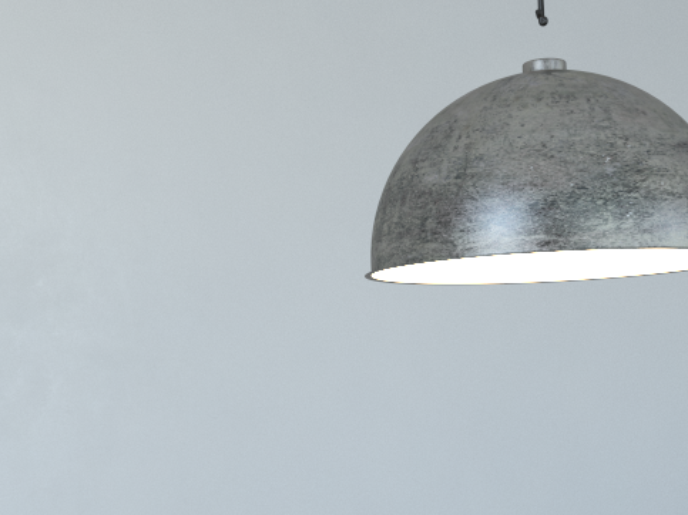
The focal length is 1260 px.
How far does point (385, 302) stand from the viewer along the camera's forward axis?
5657 millimetres

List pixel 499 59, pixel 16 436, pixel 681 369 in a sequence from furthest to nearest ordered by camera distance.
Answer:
pixel 681 369, pixel 499 59, pixel 16 436

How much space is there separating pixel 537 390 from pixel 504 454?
39cm

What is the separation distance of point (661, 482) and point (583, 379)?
85 centimetres

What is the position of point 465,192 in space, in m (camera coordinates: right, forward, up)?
(0.17, 1.80, 0.09)

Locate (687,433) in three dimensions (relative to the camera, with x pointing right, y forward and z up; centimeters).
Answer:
(192, 695, -98)

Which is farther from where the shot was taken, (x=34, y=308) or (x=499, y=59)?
(x=499, y=59)

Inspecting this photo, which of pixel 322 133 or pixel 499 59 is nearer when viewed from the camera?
pixel 322 133

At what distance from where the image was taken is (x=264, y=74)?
5.37m

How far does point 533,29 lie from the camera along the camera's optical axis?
645cm

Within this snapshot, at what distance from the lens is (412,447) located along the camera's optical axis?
567 cm

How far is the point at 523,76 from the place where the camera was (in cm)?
194

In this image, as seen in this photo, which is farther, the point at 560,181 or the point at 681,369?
the point at 681,369

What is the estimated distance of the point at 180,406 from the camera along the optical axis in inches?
195

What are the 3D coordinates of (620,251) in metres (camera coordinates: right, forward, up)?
(0.49, 2.26, 0.01)

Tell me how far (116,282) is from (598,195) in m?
3.32

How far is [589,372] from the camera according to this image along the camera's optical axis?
21.2ft

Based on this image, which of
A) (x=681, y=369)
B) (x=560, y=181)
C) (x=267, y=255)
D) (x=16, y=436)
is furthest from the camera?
(x=681, y=369)

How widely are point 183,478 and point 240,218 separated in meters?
1.09

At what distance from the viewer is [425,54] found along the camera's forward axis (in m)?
5.96

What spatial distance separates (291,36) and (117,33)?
83 cm

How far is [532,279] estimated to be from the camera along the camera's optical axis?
230 cm

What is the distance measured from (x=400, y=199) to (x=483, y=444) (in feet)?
13.8
